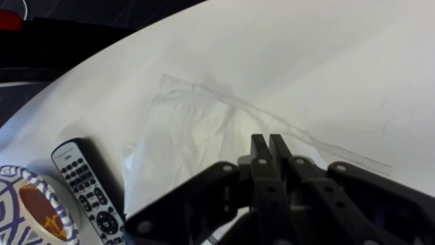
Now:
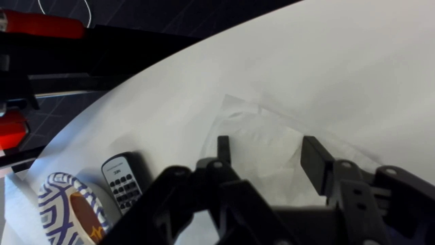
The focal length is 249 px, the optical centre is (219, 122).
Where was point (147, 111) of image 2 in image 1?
[94, 97]
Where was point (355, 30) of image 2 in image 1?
[261, 19]
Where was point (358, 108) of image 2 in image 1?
[268, 82]
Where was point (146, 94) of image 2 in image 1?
[92, 82]
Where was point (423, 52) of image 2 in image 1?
[308, 36]
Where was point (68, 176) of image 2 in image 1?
[16, 167]
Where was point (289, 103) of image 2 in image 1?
[217, 81]
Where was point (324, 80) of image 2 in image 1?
[241, 60]
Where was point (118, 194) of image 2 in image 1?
[71, 179]
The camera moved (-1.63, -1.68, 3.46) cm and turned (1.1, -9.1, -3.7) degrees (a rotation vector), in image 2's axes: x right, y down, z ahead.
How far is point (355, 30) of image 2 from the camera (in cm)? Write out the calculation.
In image 1: (261, 19)
Lens distortion: small
Without the rotation = (261, 19) rotated by (-1.1, 9.1, 3.7) degrees = (309, 25)
Disparity in x = 309 − 355 = -46 px
Pixels from centre = 309 − 219 = 90 px
Depth = (focal length × move right − pixels from centre × move ahead) / disparity = (249 × (-1.63) − 90 × 3.46) / (-46) = (-405.87 − 311.4) / (-46) = -717.27 / (-46) = 15.6 cm
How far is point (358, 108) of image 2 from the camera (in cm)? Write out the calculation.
In image 1: (268, 82)
Lens distortion: small
Without the rotation = (268, 82) rotated by (-1.1, 9.1, 3.7) degrees = (313, 90)
Disparity in x = 313 − 358 = -45 px
Pixels from centre = 313 − 219 = 94 px
Depth = (focal length × move right − pixels from centre × move ahead) / disparity = (249 × (-1.63) − 94 × 3.46) / (-45) = (-405.87 − 325.24) / (-45) = -731.11 / (-45) = 16.2 cm
